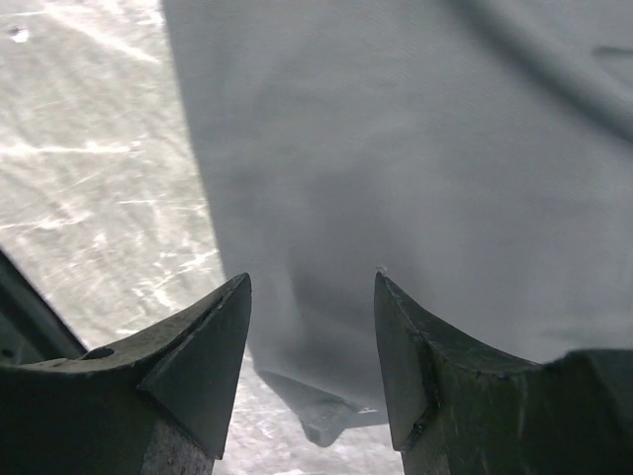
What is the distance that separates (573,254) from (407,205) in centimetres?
8.8

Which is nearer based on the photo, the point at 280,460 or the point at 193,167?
the point at 193,167

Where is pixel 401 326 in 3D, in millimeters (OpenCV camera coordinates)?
(19, 22, 94)

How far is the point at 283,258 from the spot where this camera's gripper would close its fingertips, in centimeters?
4.5

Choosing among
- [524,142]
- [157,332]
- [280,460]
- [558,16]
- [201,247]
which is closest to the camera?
[157,332]

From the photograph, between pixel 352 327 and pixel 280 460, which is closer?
pixel 352 327

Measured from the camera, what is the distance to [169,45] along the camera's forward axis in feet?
0.497

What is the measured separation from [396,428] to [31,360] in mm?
208

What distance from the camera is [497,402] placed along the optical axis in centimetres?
4.7

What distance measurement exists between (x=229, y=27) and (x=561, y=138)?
14.5 centimetres

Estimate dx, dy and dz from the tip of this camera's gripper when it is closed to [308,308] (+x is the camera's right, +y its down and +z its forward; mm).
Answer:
(-3, 19, 54)

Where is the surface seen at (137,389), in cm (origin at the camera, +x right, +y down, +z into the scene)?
(-2.9, 2.4, 6.1)

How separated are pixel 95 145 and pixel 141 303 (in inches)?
3.23

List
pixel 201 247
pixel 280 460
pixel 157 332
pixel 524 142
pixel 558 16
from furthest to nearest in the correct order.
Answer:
pixel 280 460, pixel 201 247, pixel 524 142, pixel 558 16, pixel 157 332

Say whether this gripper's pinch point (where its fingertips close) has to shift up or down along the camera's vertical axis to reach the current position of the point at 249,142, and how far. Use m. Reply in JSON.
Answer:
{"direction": "up", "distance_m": 0.059}

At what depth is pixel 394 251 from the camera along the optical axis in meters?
0.189

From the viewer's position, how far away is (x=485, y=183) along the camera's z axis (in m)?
0.175

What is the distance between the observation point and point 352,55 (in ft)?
0.503

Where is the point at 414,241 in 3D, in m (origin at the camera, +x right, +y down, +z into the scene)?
(0.044, 0.003, 0.187)

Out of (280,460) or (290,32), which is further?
(280,460)

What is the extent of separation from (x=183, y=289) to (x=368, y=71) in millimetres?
136

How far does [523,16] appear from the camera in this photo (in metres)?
0.147

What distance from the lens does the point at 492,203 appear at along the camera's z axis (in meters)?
0.179

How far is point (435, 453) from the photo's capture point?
70 mm

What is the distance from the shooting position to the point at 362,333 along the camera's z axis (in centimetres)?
21.0

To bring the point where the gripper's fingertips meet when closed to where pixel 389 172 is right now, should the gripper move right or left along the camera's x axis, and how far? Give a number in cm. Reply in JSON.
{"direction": "right", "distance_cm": 3.4}

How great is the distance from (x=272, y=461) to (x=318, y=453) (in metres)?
0.032
